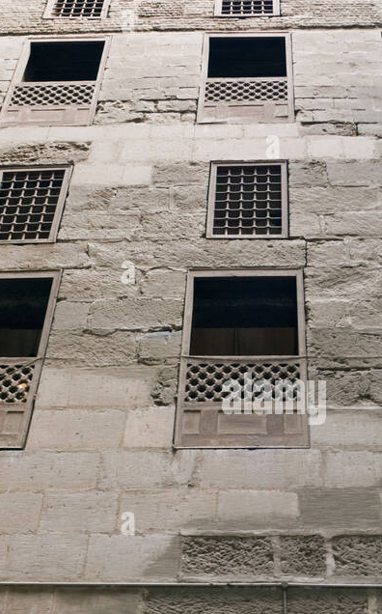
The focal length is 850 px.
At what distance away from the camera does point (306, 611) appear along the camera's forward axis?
17.1 feet

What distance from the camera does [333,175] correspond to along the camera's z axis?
8484mm

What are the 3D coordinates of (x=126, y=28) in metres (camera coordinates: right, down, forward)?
(-0.74, -3.32, 11.07)

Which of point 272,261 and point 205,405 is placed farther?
point 272,261

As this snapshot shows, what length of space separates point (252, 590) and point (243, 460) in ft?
3.44

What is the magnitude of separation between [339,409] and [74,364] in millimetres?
2147

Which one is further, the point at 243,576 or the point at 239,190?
the point at 239,190

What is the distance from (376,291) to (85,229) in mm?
2764

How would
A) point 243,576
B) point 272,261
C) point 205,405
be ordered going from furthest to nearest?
point 272,261 → point 205,405 → point 243,576

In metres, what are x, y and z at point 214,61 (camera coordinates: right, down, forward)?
(0.31, -2.90, 10.79)

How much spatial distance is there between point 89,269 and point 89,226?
61cm

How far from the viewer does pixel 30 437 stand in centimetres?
639

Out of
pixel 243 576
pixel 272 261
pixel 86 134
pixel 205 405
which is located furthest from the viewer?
pixel 86 134

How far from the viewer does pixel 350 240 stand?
7.74 meters

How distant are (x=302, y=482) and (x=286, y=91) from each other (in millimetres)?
5240

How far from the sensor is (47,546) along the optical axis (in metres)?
5.68

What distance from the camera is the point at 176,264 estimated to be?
25.4 ft

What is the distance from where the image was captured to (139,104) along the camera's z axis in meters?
9.65

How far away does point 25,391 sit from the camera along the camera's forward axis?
6795 mm

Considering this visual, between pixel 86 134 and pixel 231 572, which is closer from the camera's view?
pixel 231 572

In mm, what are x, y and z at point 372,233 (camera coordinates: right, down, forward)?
(1662, -667, 7795)

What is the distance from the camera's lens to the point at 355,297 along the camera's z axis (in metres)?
7.22

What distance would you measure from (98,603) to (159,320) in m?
2.59
